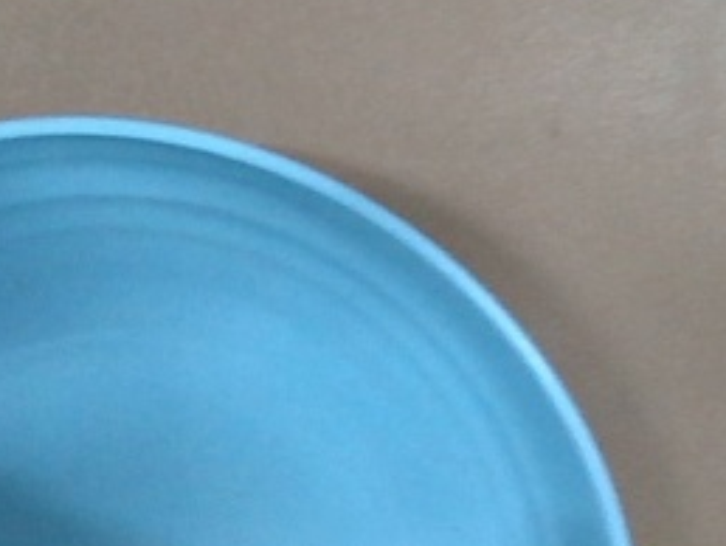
From where this photo was taken, how far away is the blue plate at (122, 434) (inches)? -> 8.2 inches
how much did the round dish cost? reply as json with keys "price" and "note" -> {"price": null, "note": "can't tell the price from the photo"}
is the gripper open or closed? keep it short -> can't tell, the gripper isn't in view
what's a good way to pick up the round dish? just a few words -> grip it by the rim, keep it level
